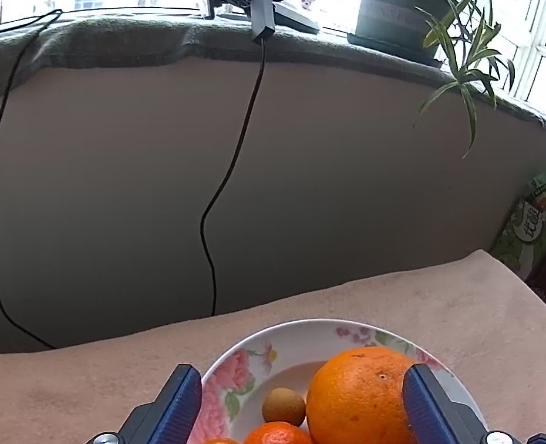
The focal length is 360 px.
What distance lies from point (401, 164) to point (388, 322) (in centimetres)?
25.7

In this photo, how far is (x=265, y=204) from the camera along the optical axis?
0.395 metres

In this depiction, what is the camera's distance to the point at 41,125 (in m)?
0.249

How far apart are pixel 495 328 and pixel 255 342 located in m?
0.242

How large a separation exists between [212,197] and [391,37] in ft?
1.057

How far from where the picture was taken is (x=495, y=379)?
0.236 m

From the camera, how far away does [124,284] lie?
36.1cm

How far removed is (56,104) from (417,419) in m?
0.316

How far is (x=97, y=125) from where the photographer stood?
0.898ft

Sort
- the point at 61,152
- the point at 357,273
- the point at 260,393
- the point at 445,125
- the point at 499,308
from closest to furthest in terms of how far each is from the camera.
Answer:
1. the point at 260,393
2. the point at 61,152
3. the point at 499,308
4. the point at 445,125
5. the point at 357,273

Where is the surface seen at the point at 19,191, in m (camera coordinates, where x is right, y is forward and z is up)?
(-0.225, 0.263, 0.036)

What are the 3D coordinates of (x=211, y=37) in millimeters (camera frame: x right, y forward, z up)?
(-55, 283, 162)

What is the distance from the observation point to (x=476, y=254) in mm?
403

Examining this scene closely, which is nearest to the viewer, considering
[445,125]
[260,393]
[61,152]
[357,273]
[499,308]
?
[260,393]

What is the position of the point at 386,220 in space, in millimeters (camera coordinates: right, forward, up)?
(164, 508, 5)

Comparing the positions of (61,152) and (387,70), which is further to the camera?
(387,70)

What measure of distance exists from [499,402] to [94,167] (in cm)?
39.2

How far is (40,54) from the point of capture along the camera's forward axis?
0.217 metres

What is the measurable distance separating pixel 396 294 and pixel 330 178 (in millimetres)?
165

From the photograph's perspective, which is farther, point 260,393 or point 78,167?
point 78,167

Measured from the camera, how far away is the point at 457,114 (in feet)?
1.500

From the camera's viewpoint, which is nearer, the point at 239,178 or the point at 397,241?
the point at 239,178

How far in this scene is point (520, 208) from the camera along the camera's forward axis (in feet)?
2.207
